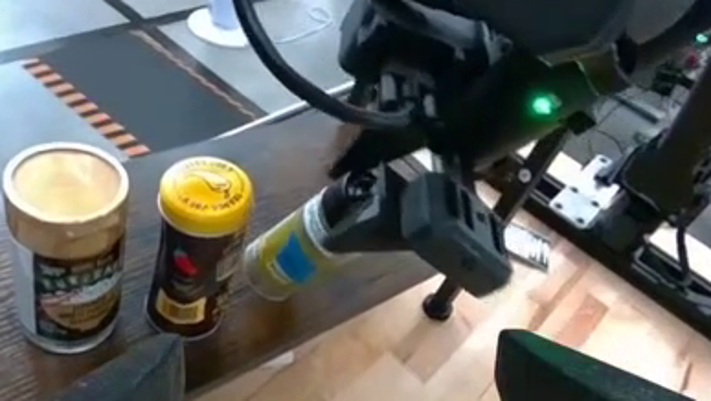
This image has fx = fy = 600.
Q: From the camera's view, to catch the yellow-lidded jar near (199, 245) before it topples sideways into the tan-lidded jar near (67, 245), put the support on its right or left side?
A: Left.
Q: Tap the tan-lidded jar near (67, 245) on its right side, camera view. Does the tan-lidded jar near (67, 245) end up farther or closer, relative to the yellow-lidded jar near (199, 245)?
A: Farther.
